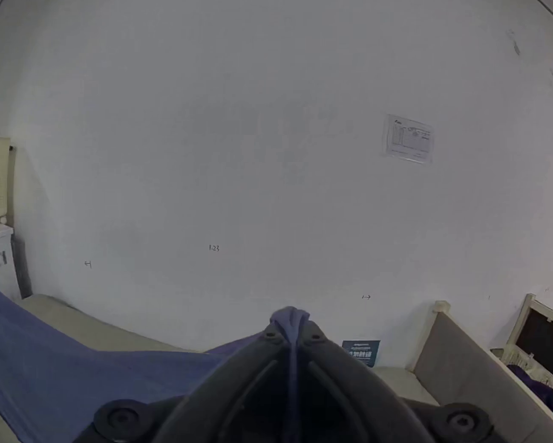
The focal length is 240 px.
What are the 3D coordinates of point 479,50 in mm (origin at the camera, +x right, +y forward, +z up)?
(976, 691, 845)

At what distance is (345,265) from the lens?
0.875 meters

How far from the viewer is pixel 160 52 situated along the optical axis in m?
0.754

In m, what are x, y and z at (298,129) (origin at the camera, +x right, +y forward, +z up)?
(0.074, 0.801, 0.321)

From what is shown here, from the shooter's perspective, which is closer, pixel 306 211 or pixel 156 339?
pixel 306 211

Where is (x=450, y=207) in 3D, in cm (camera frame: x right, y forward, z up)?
(71.4, 82.8, 5.4)

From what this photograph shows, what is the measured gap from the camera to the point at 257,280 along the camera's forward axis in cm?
89.1

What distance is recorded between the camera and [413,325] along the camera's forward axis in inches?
35.83

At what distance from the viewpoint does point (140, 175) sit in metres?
0.839

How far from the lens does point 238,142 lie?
813 millimetres

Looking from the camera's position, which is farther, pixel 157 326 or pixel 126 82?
pixel 157 326

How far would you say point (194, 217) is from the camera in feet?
2.820

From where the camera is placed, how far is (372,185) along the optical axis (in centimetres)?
82.5

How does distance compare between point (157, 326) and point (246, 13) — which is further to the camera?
point (157, 326)

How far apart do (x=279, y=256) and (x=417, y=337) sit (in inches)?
29.56

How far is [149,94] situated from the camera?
78.7cm

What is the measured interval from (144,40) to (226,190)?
0.769 m

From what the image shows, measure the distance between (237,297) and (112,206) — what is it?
636 millimetres

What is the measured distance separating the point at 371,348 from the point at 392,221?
577mm

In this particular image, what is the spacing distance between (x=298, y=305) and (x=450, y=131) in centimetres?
95.3

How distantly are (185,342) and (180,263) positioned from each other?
370mm
